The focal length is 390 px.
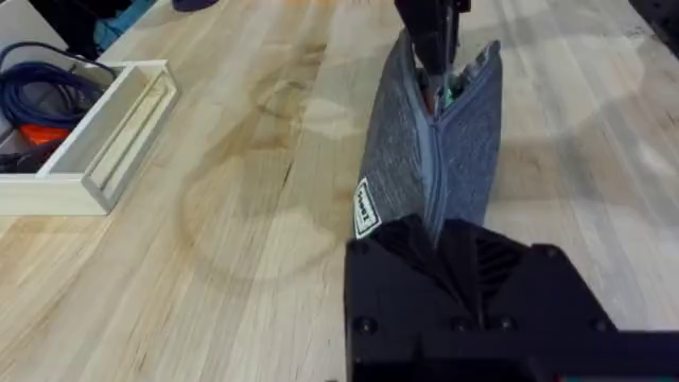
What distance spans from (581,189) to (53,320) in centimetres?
39.5

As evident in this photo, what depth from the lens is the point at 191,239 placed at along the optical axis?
30.1 centimetres

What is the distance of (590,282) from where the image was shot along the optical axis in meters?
0.248

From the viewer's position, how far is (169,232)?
30.8 cm

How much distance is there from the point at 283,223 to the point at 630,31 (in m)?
0.459

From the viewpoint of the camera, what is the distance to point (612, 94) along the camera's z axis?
0.372 metres

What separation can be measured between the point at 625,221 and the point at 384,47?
0.317 m

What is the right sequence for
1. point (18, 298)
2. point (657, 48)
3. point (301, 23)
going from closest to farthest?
1. point (18, 298)
2. point (657, 48)
3. point (301, 23)

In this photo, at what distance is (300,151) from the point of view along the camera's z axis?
35.8 cm

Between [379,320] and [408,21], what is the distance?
181 mm

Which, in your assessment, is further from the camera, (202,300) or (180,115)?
(180,115)

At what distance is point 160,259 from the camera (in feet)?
0.954

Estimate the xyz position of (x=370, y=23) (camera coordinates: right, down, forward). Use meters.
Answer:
(0.046, -0.230, 0.519)

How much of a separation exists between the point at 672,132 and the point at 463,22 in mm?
267

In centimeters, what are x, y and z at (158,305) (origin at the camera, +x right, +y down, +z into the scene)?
(-12.2, 7.5, 26.5)

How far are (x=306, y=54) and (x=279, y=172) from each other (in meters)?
0.207

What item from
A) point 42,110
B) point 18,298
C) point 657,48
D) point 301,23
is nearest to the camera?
point 18,298

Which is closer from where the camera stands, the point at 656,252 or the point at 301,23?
the point at 656,252

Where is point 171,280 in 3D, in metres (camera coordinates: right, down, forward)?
(-0.118, 0.061, 0.277)

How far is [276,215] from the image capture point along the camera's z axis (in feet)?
1.012

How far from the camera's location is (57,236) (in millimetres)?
316

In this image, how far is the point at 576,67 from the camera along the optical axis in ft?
1.342

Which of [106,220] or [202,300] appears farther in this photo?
[106,220]
